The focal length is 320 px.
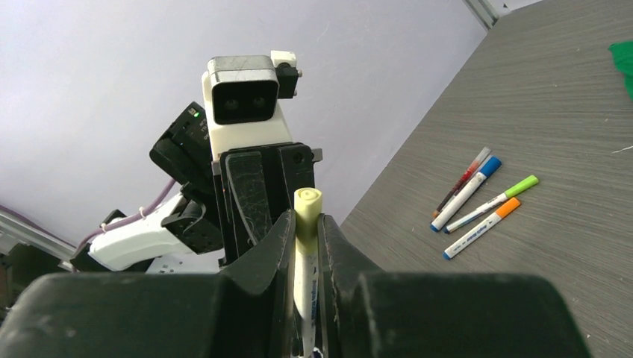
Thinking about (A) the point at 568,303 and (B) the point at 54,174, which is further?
(B) the point at 54,174

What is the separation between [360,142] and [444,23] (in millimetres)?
360

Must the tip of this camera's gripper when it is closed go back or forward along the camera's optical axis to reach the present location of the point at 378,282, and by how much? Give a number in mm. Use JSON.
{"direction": "back", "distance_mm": 116}

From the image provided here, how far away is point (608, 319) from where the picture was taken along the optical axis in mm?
273

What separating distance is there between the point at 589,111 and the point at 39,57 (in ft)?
2.889

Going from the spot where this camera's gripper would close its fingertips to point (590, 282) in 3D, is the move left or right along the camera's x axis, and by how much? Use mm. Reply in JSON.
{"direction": "right", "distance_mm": 262}

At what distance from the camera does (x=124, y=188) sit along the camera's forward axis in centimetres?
67.4

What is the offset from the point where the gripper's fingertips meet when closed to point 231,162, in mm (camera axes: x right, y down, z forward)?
(-46, -30, 48)

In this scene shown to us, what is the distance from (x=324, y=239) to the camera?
0.107 m

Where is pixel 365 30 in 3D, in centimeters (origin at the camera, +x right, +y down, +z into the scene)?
(12.2, -35.4, 74.3)

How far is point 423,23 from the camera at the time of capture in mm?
778

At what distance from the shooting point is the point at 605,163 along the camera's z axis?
1.138 ft

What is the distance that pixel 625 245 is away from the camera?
0.960 ft

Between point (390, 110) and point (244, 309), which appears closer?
point (244, 309)

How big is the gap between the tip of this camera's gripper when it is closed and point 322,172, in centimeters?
64.1

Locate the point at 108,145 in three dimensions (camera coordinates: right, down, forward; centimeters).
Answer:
(-41.4, -7.7, 64.9)

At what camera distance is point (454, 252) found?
43.3 cm

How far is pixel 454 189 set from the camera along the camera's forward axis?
492 millimetres

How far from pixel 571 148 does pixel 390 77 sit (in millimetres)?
468

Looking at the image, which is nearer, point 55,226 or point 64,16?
point 64,16

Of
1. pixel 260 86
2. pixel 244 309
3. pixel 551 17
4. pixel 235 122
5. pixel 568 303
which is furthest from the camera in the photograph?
pixel 551 17

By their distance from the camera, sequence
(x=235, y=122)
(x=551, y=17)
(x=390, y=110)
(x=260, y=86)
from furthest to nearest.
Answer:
1. (x=390, y=110)
2. (x=551, y=17)
3. (x=235, y=122)
4. (x=260, y=86)

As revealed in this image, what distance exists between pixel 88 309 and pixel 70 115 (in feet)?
2.474

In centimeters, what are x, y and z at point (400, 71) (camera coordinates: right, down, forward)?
(21.5, -27.4, 78.8)

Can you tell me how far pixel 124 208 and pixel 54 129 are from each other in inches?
7.78

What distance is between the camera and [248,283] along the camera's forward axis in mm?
73

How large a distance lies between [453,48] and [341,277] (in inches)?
35.17
